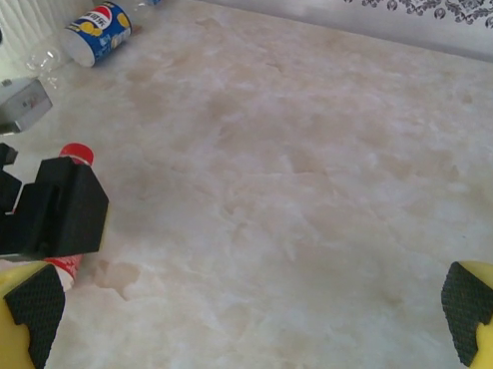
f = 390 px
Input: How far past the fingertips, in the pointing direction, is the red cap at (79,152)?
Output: It's 25.2 cm.
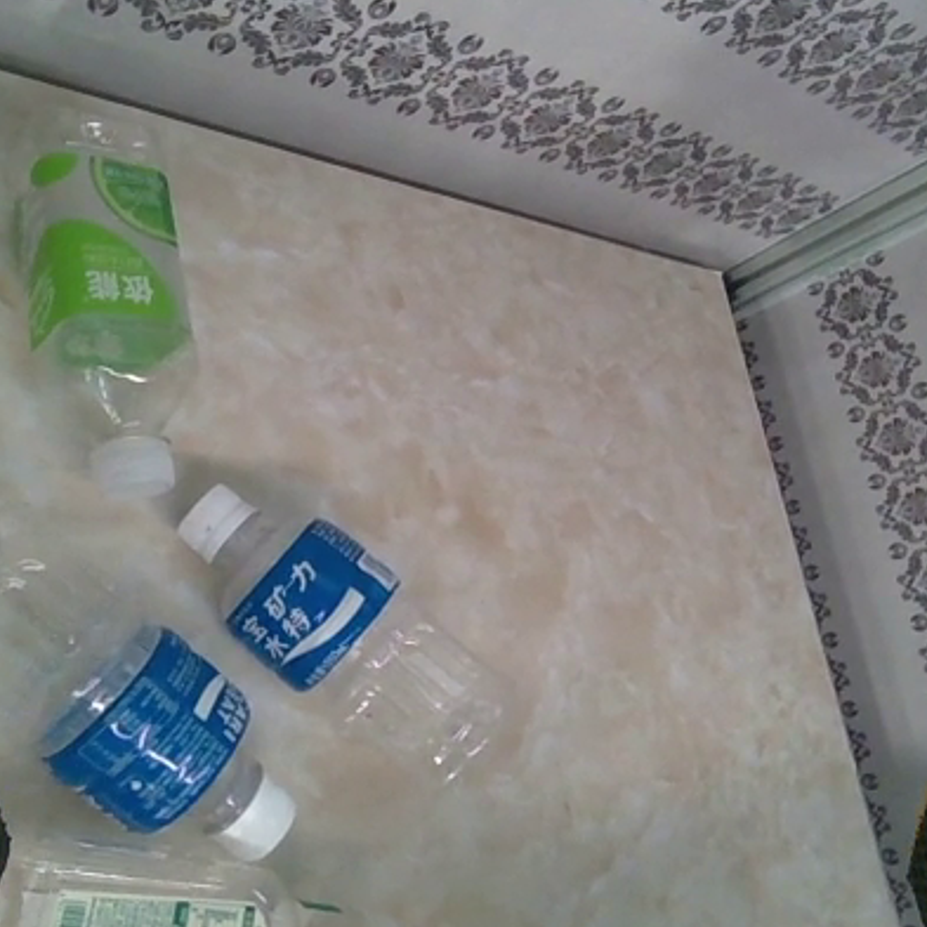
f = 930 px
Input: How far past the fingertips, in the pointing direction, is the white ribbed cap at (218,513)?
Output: It's 27.9 cm.
